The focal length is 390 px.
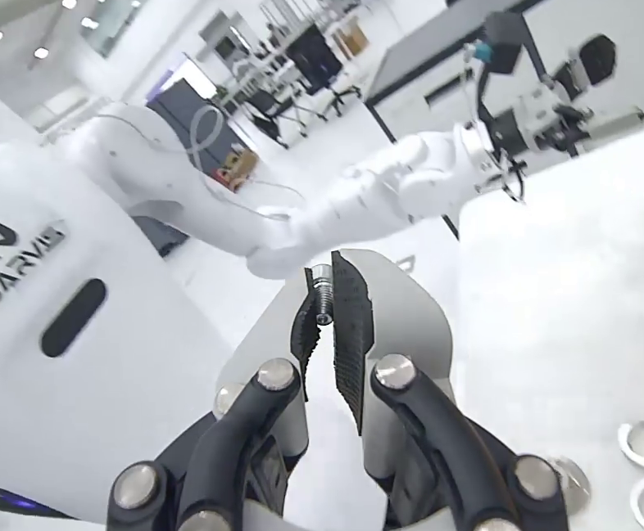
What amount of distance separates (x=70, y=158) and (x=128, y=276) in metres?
0.17

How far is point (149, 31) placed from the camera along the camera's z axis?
6.20m

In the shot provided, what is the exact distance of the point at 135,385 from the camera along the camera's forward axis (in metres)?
0.35

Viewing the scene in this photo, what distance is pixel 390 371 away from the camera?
83mm

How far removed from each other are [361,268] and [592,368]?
434 mm

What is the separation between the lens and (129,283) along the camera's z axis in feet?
1.18

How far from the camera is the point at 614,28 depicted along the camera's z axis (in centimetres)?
68.8

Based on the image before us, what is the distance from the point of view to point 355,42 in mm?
4344

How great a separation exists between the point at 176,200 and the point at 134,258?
0.557 feet

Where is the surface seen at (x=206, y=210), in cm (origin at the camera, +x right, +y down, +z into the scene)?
(-16.5, -7.4, 55.9)

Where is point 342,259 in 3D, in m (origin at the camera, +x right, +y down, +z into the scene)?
(0.005, -0.001, 0.120)

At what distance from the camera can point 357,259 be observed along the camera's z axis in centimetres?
11.6

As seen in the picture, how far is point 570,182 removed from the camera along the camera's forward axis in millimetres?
629

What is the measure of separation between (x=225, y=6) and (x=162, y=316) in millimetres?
7533

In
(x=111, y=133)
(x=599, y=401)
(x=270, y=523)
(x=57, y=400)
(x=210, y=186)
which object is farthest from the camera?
(x=210, y=186)

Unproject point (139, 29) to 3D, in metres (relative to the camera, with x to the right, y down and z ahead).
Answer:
(-2.780, -3.544, 6.141)

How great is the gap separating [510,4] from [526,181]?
0.34 metres

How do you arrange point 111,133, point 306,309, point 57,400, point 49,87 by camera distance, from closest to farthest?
point 306,309 < point 57,400 < point 111,133 < point 49,87

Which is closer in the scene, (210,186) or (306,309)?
(306,309)

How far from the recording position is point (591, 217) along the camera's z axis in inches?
21.79

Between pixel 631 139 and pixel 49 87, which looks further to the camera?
pixel 49 87

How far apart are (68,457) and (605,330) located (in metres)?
0.54

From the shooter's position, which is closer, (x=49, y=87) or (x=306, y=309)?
(x=306, y=309)
